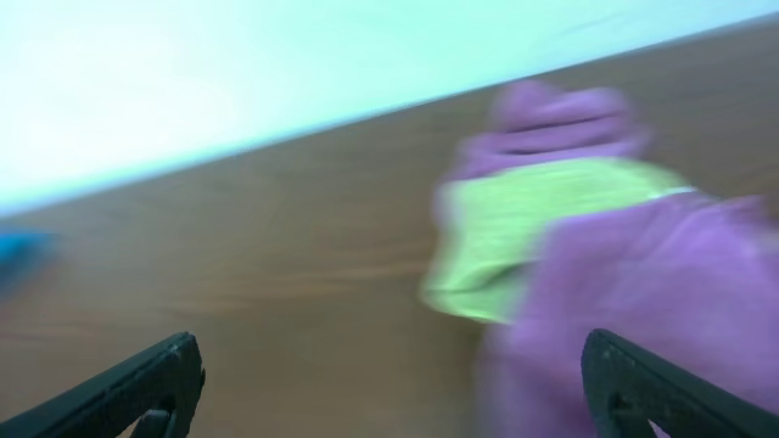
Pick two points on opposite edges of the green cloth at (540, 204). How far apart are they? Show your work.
True span: about 16.8 cm
Edges: (424, 291), (605, 157)
Span in the image = sqrt((605 - 424)^2 + (291 - 157)^2) = 225 px
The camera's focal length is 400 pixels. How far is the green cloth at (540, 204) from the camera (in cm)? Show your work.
Distance = focal length * true span / span in the image = 400 * 16.8 / 225 = 29.9 cm
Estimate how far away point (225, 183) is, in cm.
56.9
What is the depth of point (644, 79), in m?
0.479
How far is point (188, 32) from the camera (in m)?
0.584
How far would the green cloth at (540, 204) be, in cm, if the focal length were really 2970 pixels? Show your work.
Distance = focal length * true span / span in the image = 2970 * 16.8 / 225 = 221.8 cm
